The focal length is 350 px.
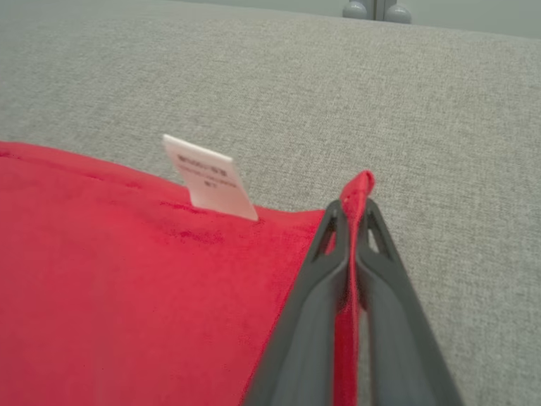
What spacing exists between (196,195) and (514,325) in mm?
124

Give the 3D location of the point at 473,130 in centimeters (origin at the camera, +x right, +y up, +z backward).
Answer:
(10.0, 3.6, -15.6)

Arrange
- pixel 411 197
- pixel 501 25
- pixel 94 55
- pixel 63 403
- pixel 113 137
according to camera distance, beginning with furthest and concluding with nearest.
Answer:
pixel 501 25
pixel 94 55
pixel 113 137
pixel 411 197
pixel 63 403

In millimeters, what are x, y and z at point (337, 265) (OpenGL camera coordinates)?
(15, -14, -79)

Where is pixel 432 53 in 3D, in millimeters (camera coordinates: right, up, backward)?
(102, 95, -200)

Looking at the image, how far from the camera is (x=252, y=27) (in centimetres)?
24.6

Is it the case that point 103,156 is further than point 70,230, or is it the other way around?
point 103,156

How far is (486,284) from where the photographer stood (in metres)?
0.114

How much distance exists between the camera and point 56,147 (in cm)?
19.4

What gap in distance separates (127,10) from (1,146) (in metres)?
0.161

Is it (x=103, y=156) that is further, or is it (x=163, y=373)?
(x=103, y=156)

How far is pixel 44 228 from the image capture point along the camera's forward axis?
159 mm

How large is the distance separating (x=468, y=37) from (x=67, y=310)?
259mm

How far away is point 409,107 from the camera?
17.2cm

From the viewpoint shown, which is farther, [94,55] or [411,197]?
[94,55]

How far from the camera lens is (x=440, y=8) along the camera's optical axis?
44.3 cm

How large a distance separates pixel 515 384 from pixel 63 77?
27.8cm

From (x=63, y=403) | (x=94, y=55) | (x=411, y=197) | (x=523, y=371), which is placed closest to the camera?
(x=523, y=371)

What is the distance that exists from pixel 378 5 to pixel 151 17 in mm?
361

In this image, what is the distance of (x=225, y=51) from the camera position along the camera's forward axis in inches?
9.06

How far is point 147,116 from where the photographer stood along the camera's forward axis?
197 mm

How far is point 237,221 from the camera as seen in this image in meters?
0.141

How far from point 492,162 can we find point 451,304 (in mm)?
72
